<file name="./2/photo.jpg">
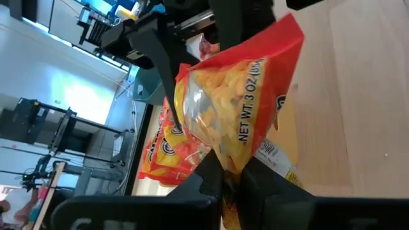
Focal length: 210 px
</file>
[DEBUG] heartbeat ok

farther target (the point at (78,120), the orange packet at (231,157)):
the point at (78,120)
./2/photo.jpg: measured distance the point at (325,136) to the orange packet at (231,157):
7.3 inches
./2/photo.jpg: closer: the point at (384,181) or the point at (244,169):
the point at (244,169)
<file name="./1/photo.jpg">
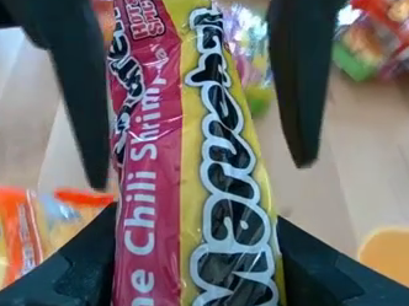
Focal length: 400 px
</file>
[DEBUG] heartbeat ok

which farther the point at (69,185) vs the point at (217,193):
the point at (69,185)
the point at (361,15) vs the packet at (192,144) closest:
the packet at (192,144)
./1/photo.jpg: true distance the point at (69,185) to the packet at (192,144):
8.6 inches
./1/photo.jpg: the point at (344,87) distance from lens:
16.5 inches
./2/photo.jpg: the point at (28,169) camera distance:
113.8 inches
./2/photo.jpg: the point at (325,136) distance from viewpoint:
8.8 inches
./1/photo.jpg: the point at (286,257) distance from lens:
3.1 inches
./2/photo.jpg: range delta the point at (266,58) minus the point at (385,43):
-5.1 inches
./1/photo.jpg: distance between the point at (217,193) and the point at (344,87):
14.7 inches
